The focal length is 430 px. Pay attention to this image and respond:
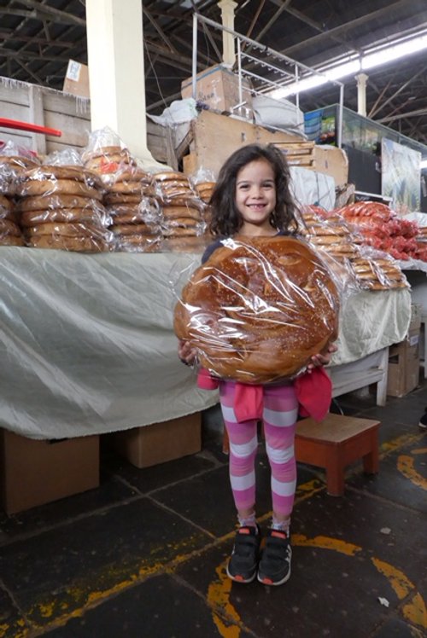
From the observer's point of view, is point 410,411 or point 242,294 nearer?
point 242,294

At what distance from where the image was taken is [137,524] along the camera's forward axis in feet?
5.52

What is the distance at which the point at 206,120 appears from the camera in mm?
3537

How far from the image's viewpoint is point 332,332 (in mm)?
1184

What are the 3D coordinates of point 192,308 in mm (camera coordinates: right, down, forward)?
(-58, -29, 1193)

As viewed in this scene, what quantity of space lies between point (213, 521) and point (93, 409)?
662 mm

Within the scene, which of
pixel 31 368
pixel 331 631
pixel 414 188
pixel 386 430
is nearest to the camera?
pixel 331 631

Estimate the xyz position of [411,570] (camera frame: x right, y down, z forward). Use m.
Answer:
(0.64, 0.82, 1.40)

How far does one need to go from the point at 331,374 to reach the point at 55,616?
209 cm

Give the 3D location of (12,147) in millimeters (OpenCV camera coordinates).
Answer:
(-913, -781, 1962)

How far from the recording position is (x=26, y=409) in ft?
5.32

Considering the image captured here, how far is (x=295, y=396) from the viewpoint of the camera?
133 centimetres

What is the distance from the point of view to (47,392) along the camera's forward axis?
1662 millimetres

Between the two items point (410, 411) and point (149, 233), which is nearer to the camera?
point (149, 233)

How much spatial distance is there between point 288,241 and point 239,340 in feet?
1.05

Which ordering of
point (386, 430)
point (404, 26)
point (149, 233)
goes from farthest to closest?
1. point (404, 26)
2. point (386, 430)
3. point (149, 233)

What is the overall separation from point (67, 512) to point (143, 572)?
51 cm

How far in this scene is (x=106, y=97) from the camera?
9.83 feet

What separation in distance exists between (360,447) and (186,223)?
4.49 feet

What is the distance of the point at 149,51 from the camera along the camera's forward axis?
22.0ft

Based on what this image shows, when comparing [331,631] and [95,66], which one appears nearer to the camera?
[331,631]

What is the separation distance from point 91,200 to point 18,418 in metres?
0.91

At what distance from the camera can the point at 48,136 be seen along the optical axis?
307 centimetres
